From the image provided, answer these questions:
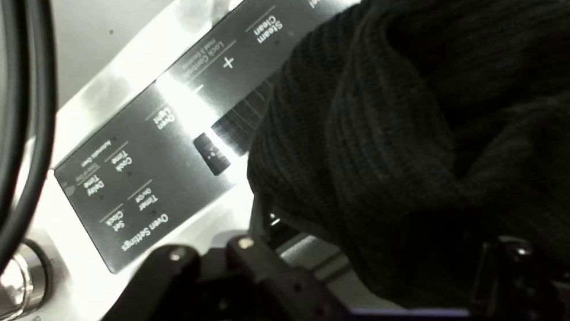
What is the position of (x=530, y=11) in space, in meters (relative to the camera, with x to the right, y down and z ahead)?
(0.075, -0.045, 0.131)

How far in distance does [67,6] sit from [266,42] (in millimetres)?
1130

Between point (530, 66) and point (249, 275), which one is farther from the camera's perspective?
point (530, 66)

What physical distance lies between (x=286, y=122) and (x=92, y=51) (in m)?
1.168

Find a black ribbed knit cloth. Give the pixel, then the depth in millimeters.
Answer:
(430, 139), 123 millimeters

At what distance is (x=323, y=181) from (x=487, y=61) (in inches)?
2.47

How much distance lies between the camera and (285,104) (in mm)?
151

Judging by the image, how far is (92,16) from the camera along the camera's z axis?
1135mm

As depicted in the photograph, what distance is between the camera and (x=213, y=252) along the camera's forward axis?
0.409ft

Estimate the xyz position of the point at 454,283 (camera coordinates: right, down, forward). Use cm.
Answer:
(5.7, 4.1, 14.1)

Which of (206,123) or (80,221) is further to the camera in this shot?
(80,221)

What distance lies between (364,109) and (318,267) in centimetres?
10.1

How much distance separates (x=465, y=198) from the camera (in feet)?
0.391

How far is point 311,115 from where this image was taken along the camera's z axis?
0.147 m

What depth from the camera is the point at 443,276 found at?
0.465ft

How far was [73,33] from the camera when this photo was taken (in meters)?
1.149

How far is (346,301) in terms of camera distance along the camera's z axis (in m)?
0.211
